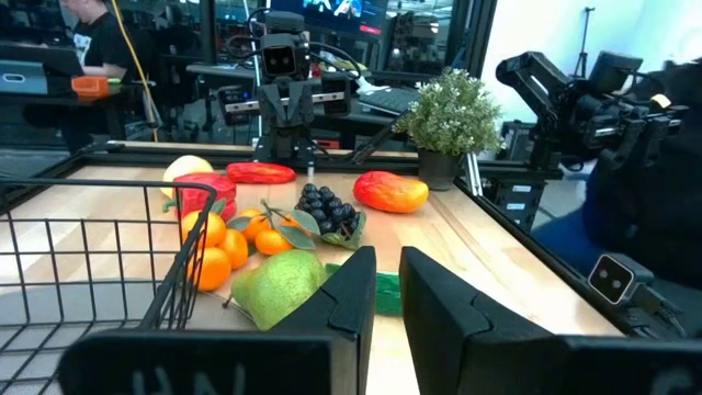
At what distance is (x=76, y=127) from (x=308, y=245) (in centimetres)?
239.9

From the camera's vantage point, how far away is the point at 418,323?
84 mm

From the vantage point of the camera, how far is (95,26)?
2437 mm

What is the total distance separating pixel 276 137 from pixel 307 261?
486 millimetres

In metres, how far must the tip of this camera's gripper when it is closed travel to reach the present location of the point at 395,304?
0.265

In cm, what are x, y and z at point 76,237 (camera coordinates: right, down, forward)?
(-35.7, 4.6, 45.1)

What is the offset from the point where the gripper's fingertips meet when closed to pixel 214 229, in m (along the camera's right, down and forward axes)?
(-0.160, 0.011, 0.270)

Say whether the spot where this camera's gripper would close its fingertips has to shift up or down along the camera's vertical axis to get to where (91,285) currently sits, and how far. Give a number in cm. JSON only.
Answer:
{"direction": "down", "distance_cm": 5.8}

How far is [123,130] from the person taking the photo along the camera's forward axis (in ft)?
7.411

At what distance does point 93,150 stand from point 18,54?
195.8 cm

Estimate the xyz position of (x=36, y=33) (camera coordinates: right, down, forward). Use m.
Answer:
(-2.189, -1.162, 2.426)

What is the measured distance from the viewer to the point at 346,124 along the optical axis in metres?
1.098

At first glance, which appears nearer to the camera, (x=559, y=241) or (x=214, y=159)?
(x=559, y=241)

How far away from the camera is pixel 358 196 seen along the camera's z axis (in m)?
0.623

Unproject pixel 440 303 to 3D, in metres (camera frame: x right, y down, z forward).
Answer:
(0.016, 0.019, 0.068)

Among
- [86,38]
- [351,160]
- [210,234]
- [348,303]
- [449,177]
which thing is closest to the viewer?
[348,303]

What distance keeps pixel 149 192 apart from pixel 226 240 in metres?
0.298

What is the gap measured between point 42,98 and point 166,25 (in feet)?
4.097

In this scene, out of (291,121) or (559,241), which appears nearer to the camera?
(291,121)

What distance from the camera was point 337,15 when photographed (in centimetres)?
131.7

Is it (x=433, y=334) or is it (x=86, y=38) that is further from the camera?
(x=86, y=38)

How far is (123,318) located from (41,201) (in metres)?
0.351

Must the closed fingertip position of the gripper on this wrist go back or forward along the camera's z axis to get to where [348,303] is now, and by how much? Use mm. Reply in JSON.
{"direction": "back", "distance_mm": 42}

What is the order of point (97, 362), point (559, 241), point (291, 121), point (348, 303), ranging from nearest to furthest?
point (97, 362) < point (348, 303) < point (291, 121) < point (559, 241)

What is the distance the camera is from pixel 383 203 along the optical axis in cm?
59.6

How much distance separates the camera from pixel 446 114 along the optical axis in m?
0.610

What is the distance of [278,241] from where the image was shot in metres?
0.439
